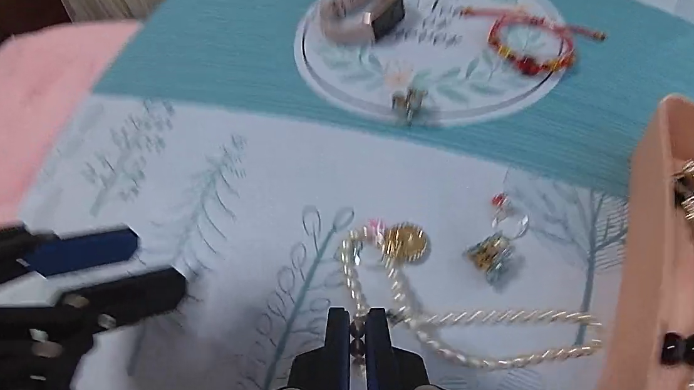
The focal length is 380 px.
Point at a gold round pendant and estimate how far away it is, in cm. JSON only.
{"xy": [404, 242], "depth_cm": 18.2}
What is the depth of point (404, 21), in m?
0.257
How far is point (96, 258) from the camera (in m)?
0.157
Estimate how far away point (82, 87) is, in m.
0.581
